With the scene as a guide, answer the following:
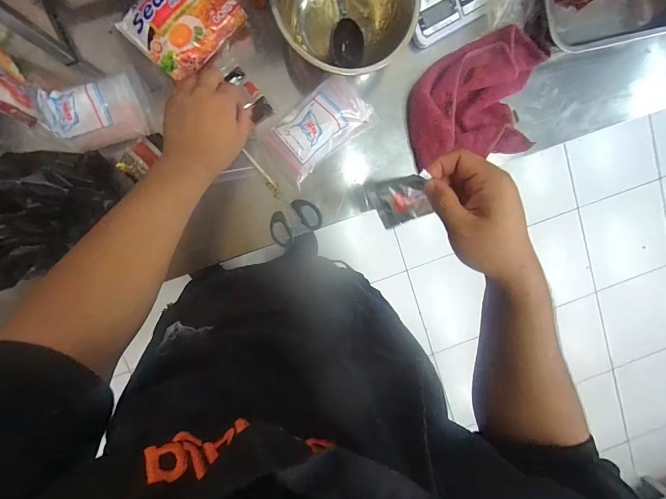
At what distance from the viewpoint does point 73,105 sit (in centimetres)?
39.9

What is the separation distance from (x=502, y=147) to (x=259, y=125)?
13.91 inches

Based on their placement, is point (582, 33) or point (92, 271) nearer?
point (92, 271)

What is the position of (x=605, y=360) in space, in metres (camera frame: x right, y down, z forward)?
(1.274, 0.519, 1.538)

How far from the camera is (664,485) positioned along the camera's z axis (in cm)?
161.5

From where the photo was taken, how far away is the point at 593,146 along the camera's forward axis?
1558 millimetres

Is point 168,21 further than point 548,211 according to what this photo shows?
No

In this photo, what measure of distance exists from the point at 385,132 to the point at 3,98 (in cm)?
44.4

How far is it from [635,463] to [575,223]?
1266mm

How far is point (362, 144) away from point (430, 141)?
95 mm

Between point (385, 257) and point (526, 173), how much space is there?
0.819 meters

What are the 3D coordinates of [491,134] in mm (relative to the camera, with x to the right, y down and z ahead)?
(225, -163, 465)

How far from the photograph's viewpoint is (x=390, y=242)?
1391 mm

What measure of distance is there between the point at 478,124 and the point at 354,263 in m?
0.988

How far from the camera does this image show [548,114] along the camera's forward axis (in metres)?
0.495

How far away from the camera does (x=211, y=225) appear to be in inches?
22.57

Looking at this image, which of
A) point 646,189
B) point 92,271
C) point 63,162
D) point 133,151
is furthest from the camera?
point 646,189

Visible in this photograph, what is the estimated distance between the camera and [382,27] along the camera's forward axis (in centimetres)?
43.8

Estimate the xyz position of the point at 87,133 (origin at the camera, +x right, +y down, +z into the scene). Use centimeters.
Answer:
(-30.2, -14.3, 40.4)

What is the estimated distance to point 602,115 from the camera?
0.500 meters

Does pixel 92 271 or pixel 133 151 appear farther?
pixel 133 151

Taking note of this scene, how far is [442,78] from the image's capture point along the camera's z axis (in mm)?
452

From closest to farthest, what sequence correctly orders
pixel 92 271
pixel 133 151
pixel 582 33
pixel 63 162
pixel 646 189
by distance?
pixel 92 271
pixel 63 162
pixel 133 151
pixel 582 33
pixel 646 189
